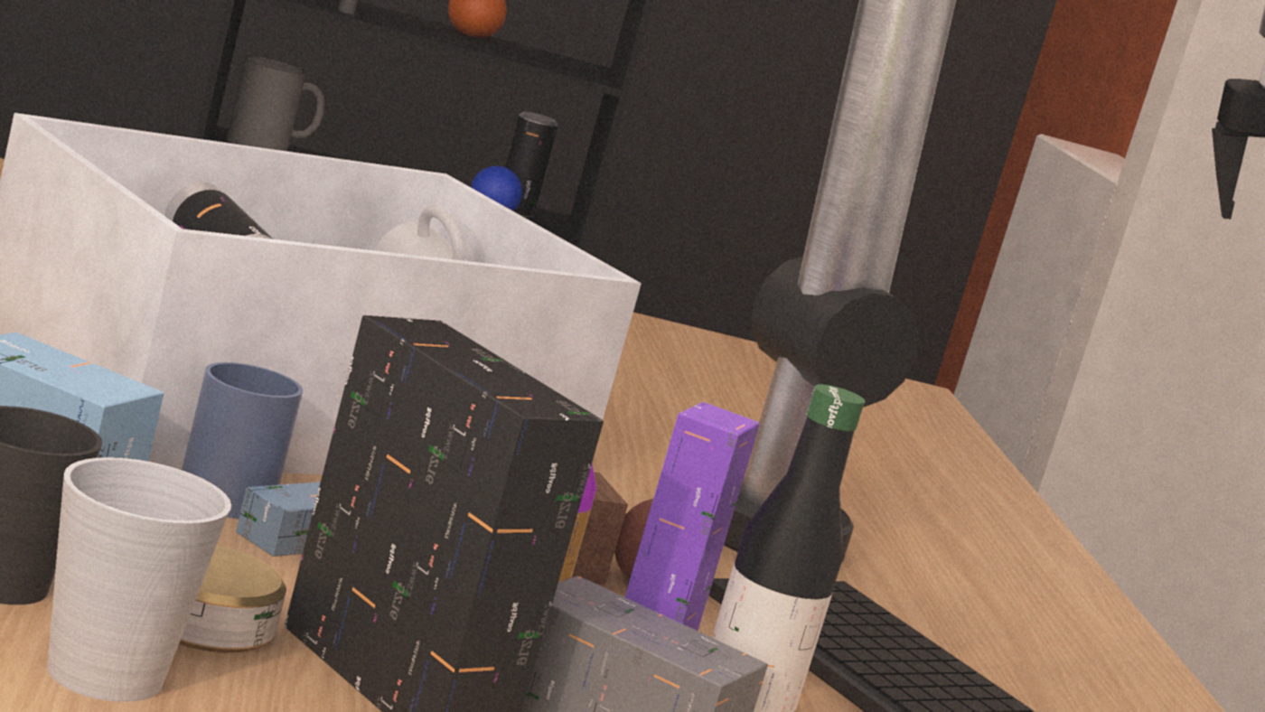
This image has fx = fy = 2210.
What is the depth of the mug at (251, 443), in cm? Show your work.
Physical span ≈ 6.5 cm
Endpoints: (191, 429), (287, 452)
Span in pixels = √((287 − 191)² + (452 − 429)²) = 99 px
Distance from the camera = focal length × physical span / span in pixels = 2210 × 6.5 / 99 = 145.1 cm
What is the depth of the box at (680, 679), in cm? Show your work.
Physical span ≈ 12.7 cm
Endpoints: (542, 641), (756, 701)
Span in pixels = √((756 − 542)² + (701 − 641)²) = 222 px
Distance from the camera = focal length × physical span / span in pixels = 2210 × 12.7 / 222 = 126.4 cm
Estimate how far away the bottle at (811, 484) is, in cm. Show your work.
Physical span ≈ 16.4 cm
Endpoints: (758, 659), (841, 388)
Span in pixels = √((841 − 758)² + (659 − 388)²) = 283 px
Distance from the camera = focal length × physical span / span in pixels = 2210 × 16.4 / 283 = 128.1 cm
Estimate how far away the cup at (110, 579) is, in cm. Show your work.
Physical span ≈ 7.5 cm
Endpoints: (55, 574), (200, 587)
Span in pixels = √((200 − 55)² + (587 − 574)²) = 146 px
Distance from the camera = focal length × physical span / span in pixels = 2210 × 7.5 / 146 = 113.5 cm
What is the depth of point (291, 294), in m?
1.54
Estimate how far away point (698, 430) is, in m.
1.29
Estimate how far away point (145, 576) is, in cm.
114.2
